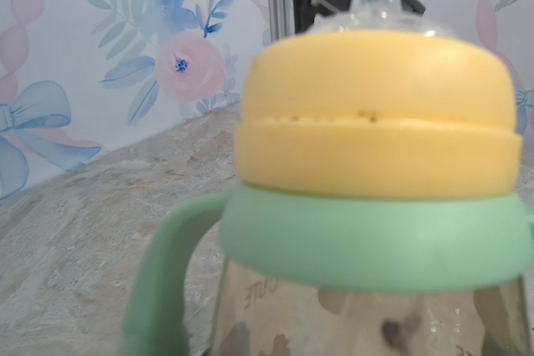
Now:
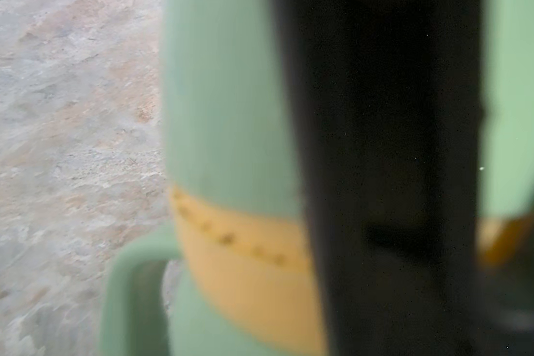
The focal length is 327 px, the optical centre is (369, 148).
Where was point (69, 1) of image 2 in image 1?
[215, 134]
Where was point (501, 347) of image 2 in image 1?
moved
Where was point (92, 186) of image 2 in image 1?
hidden
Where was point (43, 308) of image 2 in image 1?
hidden
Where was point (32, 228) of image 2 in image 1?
[202, 296]
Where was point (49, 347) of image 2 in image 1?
out of view
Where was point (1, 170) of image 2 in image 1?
hidden
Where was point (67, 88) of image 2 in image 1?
hidden
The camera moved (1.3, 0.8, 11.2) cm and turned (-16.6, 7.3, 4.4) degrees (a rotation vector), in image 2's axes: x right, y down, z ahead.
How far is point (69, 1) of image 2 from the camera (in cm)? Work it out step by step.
In image 1: (215, 134)
Lens distortion: small, but non-square pixels can throw off triangulation
Depth ≈ 37.7 cm
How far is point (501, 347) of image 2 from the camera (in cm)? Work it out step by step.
In image 1: it moved, so can't triangulate
Depth ≈ 4.4 cm
